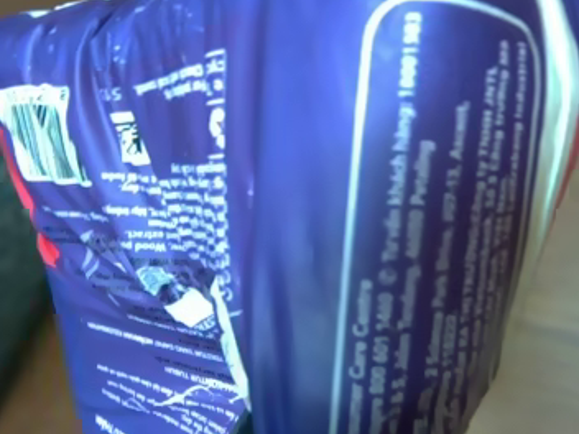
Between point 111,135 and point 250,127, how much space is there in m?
0.043

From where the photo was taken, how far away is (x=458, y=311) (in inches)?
2.63

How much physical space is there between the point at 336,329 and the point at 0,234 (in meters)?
0.490

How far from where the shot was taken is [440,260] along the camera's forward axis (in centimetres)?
6.5

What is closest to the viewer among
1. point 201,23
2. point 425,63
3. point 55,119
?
point 425,63

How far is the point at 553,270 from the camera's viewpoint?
39.6cm

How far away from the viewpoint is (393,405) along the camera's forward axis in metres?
0.068

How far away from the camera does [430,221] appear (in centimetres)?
6.4

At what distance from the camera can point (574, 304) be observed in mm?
383

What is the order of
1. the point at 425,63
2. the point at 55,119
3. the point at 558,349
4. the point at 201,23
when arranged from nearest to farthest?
the point at 425,63, the point at 201,23, the point at 55,119, the point at 558,349

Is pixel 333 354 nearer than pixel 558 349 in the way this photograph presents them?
Yes

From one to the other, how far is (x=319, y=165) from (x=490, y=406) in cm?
38.2

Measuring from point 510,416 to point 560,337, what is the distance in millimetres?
68

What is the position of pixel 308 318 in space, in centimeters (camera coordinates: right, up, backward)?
(0.3, -1.3, -6.9)

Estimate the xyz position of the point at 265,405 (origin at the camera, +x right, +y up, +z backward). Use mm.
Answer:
(-3, -25, -72)

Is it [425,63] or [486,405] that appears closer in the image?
[425,63]

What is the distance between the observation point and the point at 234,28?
7.7 cm

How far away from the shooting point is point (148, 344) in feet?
0.403

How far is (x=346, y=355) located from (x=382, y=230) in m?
0.016

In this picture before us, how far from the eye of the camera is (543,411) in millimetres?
374

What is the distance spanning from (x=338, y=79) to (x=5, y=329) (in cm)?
55.5

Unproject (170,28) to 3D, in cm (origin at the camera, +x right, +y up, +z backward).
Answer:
(-2.0, 3.1, -8.9)

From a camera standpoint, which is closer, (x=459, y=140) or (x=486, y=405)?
(x=459, y=140)
